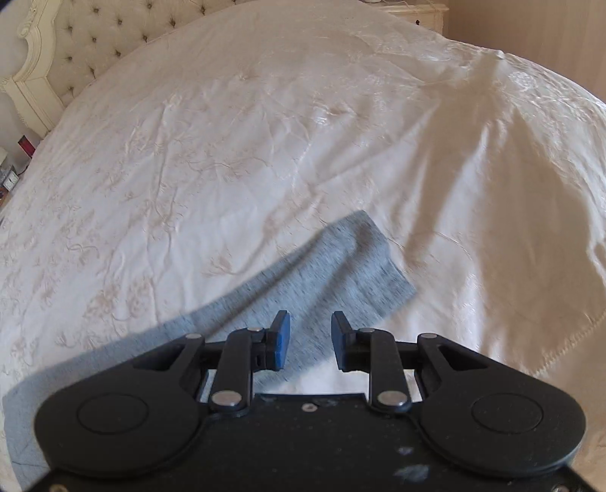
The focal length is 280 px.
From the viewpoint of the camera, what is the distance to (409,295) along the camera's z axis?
0.28 m

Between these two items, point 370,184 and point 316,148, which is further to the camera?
point 316,148

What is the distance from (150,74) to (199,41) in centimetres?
23.0

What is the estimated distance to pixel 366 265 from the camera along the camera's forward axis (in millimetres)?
301

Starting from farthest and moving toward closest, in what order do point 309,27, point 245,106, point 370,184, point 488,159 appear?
1. point 309,27
2. point 245,106
3. point 370,184
4. point 488,159

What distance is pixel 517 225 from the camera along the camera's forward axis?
252 millimetres

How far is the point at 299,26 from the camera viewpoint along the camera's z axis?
0.74 metres

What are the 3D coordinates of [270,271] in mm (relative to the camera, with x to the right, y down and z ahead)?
(-49, 27, 317)

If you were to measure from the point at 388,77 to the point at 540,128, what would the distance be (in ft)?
1.04

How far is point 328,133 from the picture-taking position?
16.33 inches

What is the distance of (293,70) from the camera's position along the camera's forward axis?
0.57 m

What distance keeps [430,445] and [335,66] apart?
0.66 m

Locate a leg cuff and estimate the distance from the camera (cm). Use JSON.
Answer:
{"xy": [364, 261], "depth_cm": 30.4}

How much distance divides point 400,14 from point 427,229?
1388 millimetres

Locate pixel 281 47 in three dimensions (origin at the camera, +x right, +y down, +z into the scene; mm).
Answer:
(-93, -586, 670)

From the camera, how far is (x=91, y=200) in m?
0.46

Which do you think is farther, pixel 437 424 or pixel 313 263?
pixel 313 263

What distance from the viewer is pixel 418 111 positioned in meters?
0.39
